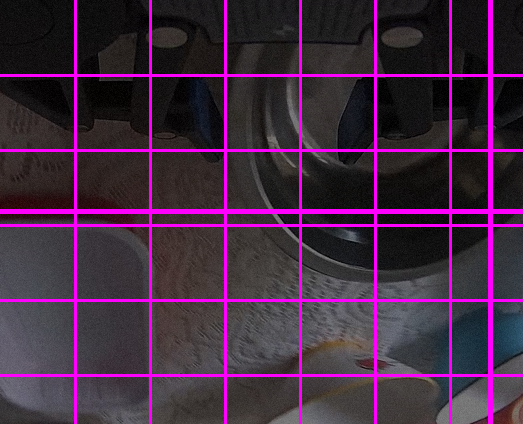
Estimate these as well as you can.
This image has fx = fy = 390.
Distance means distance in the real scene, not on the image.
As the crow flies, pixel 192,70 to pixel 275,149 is 5 cm.
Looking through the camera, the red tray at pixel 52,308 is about 23 cm away.
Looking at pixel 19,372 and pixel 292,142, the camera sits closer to pixel 292,142.
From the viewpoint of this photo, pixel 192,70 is 16 cm away.
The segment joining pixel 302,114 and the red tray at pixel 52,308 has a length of 20 cm.
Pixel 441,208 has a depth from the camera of 18 cm.
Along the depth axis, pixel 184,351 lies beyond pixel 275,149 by 12 cm.
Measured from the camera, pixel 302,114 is 17 cm away.
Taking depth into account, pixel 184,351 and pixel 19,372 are 13 cm apart.
